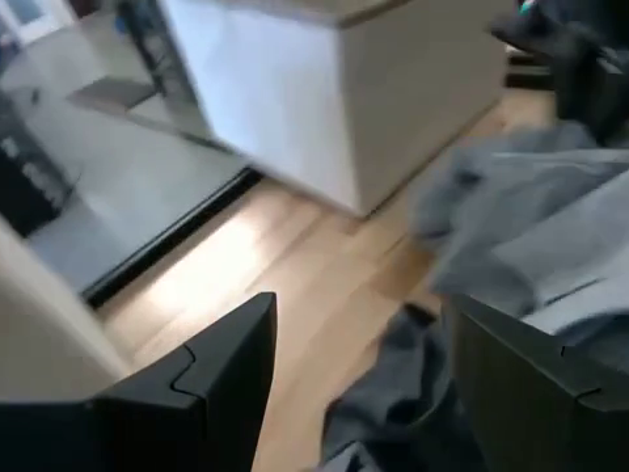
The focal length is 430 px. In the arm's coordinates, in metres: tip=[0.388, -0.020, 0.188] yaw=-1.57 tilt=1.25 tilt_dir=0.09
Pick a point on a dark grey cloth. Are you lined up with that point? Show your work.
Dark grey cloth: pixel (396, 380)
Where the gripper would land if lowered vertically: below the image
Gap right in the image ≈ -0.009 m
Gap up in the image ≈ 0.093 m
Image right, in the arm's axes = (cos(yaw), sin(yaw)) = (cos(-1.57), sin(-1.57)) = (0.001, -1.000)
Image up, in the arm's axes = (-sin(yaw), cos(yaw)) = (1.000, 0.001)
Move = gap right * image right + gap up * image up = -0.009 * (0.001, -1.000) + 0.093 * (1.000, 0.001) = (0.093, 0.009) m
New position = tip + move = (0.388, -0.020) + (0.093, 0.009) = (0.481, -0.011) m
Distance to move = sqrt(0.093^2 + 0.009^2) = 0.093 m
Lined up (within 0.02 m)? 0.093 >= 0.02, so no
